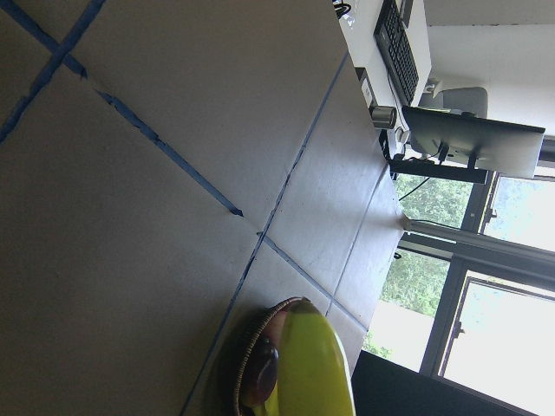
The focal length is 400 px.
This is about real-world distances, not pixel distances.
Now find how far the spot at (x=119, y=402) is from the spot at (x=161, y=334).
Best guess: 87 mm.

Now find how far the spot at (x=142, y=55) is from the spot at (x=31, y=318).
Best guess: 267 mm.

Now find how far the spot at (x=503, y=170) is from the spot at (x=296, y=58).
Best guess: 854 mm.

